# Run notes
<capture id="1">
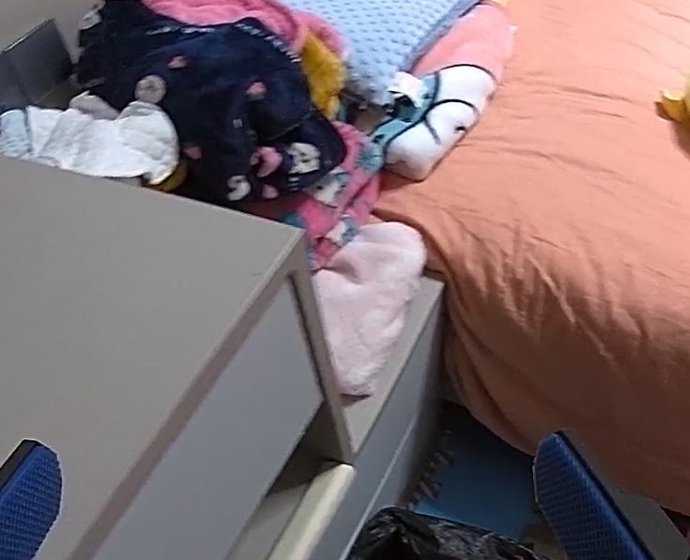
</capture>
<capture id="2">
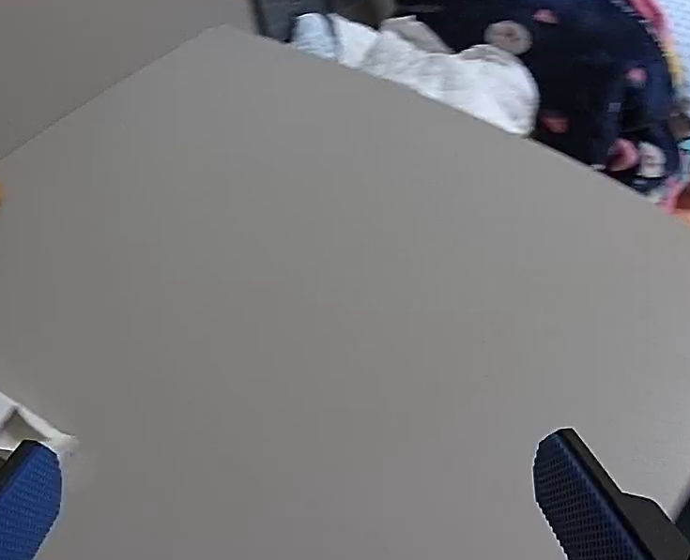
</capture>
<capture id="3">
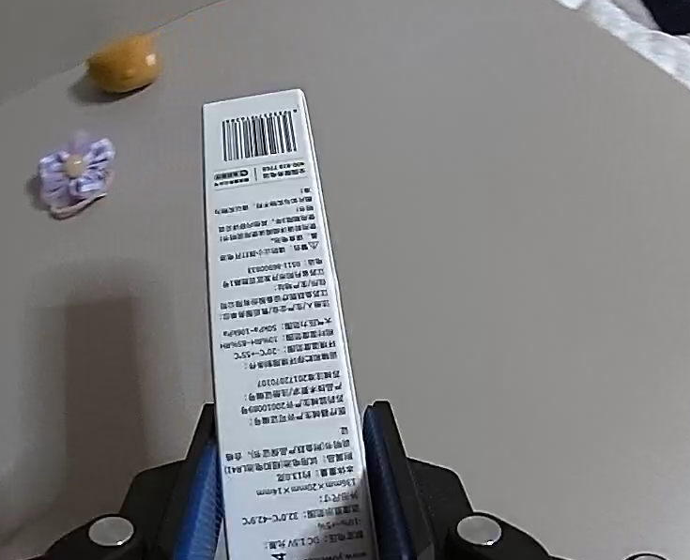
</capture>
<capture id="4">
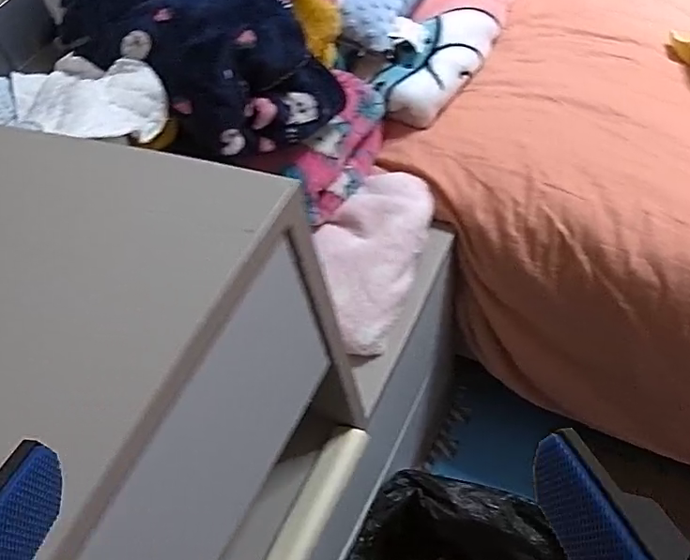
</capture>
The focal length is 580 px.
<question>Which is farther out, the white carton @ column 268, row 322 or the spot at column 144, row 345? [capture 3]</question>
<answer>the spot at column 144, row 345</answer>
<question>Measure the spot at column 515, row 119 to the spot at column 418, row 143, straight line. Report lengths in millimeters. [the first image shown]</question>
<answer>about 210 millimeters</answer>
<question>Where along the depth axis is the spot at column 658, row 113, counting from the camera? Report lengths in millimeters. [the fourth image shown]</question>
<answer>about 699 millimeters</answer>
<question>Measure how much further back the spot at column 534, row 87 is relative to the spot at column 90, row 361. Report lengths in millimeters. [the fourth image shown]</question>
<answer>about 494 millimeters</answer>
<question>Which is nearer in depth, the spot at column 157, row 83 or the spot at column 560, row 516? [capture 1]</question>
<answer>the spot at column 560, row 516</answer>
